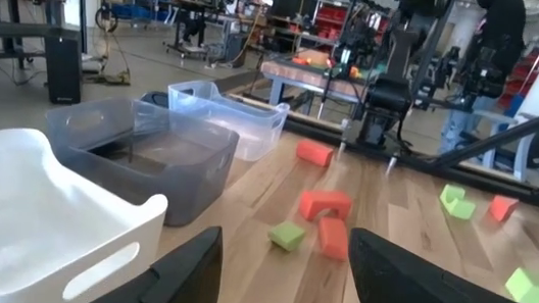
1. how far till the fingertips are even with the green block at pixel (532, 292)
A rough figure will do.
20 cm.
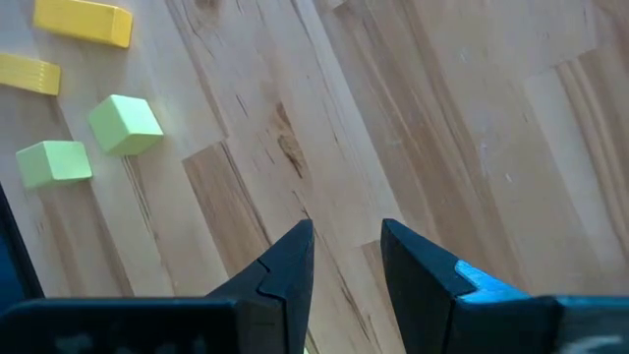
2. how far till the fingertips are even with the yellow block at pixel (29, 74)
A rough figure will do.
16 cm.
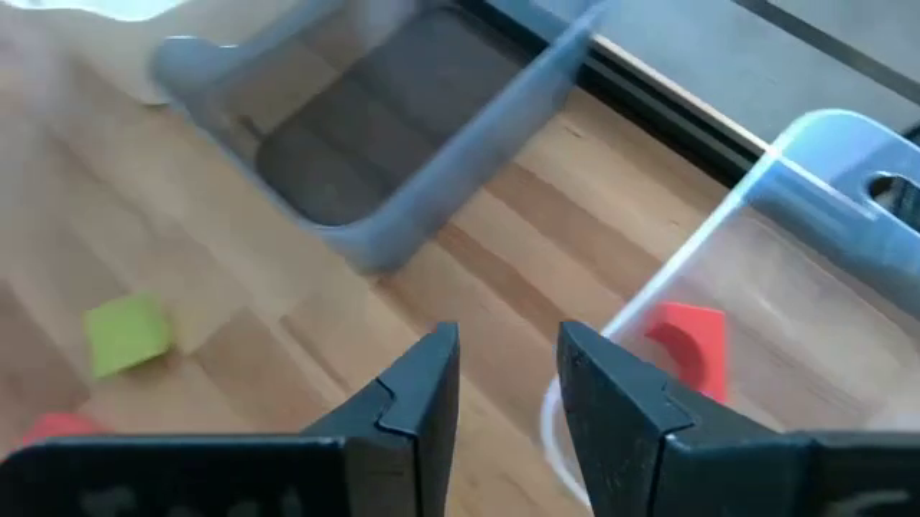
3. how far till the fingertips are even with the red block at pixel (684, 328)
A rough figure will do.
9 cm.
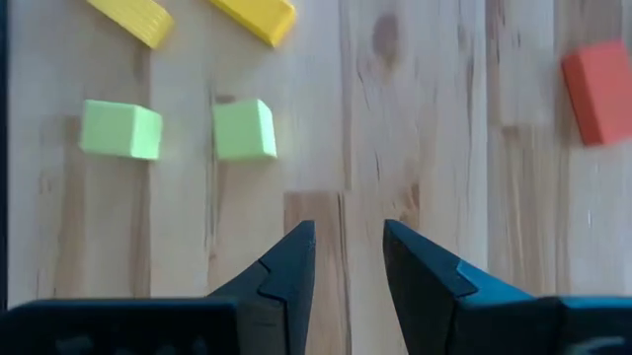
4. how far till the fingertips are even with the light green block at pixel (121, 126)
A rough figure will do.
8 cm.
